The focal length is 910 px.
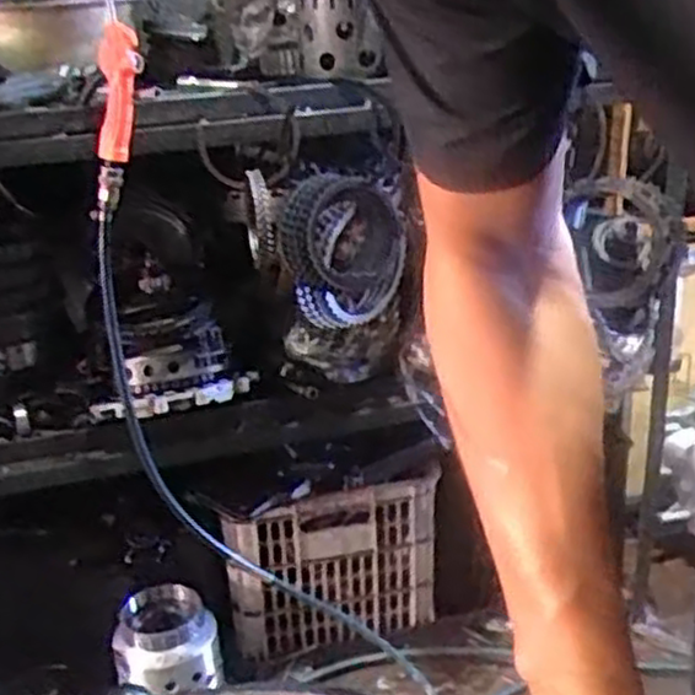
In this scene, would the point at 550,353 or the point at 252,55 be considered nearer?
the point at 550,353

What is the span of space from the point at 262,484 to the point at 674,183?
713 millimetres

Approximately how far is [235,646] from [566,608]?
3.354 feet

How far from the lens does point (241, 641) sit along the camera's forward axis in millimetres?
1401

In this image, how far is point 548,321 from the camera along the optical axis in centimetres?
49.9

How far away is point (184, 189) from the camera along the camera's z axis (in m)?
1.26

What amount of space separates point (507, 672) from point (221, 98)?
921 mm

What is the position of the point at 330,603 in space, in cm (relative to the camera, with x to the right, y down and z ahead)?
(-2.6, 40.4, 144.0)

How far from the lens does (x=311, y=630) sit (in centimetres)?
145.0

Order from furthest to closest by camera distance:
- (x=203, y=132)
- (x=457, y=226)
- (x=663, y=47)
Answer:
(x=203, y=132) → (x=457, y=226) → (x=663, y=47)

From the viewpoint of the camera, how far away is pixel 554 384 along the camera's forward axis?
0.49 meters

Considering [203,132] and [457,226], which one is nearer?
[457,226]

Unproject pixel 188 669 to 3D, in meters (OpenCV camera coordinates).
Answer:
(-0.225, 0.455, 1.285)

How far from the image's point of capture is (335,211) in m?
1.10

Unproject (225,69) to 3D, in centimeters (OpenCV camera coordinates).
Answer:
(-20.0, -45.6, 147.5)

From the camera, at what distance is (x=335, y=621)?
1.45 meters

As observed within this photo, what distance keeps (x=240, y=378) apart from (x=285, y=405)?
7.4cm

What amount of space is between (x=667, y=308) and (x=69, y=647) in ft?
3.26

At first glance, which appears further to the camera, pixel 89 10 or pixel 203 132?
pixel 89 10

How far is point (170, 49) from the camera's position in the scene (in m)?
1.48

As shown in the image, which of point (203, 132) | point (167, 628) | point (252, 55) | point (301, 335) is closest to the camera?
point (203, 132)

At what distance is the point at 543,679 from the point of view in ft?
1.52

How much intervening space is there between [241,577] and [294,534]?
0.354ft
